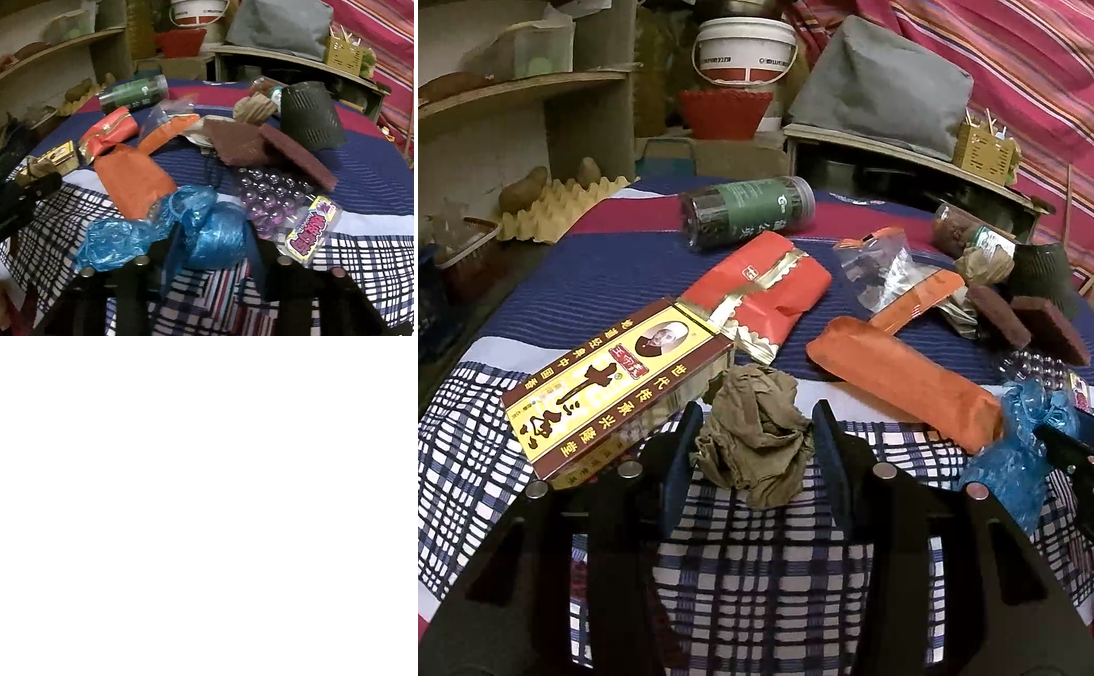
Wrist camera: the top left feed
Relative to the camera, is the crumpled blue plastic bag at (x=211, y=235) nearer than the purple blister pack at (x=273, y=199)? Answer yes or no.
yes
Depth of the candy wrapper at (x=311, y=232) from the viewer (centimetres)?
It's roughly 12.3 centimetres from the lens.
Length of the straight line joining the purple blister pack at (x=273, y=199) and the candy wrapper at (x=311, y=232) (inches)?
Close to 1.7 inches.
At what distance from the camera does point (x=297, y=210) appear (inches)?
I'd say 5.5 inches.
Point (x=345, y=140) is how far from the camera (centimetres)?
I'd say 15.5 centimetres.
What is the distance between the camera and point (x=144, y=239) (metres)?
It's about 0.105 metres away.
